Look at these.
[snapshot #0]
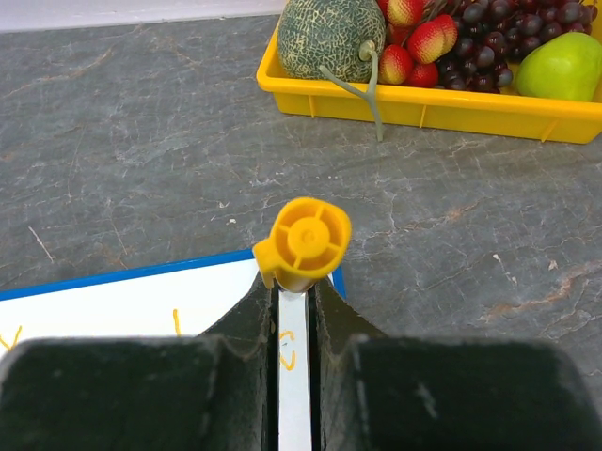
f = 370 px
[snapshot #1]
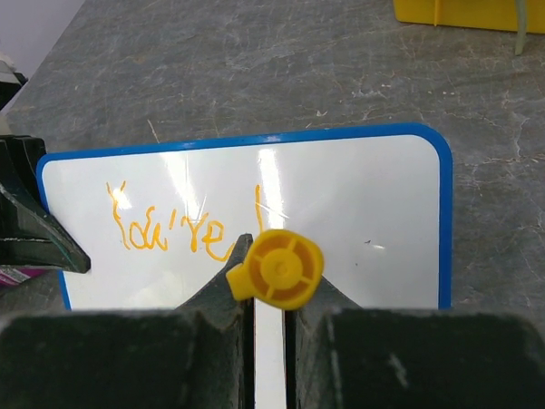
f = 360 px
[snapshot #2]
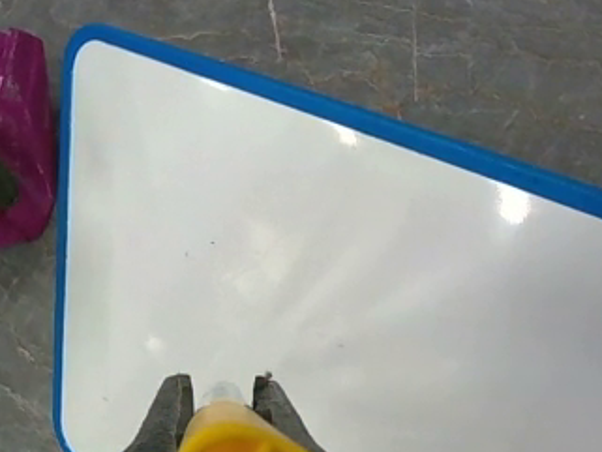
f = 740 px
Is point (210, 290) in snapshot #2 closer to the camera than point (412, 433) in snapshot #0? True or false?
false
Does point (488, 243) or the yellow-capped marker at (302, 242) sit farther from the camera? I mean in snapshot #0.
point (488, 243)
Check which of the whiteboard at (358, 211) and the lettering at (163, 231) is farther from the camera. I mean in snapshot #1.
lettering
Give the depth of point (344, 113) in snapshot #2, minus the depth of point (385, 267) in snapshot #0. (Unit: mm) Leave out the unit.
-142
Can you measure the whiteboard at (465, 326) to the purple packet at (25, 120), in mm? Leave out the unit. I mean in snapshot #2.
336
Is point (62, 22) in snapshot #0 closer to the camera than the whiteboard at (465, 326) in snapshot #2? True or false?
false
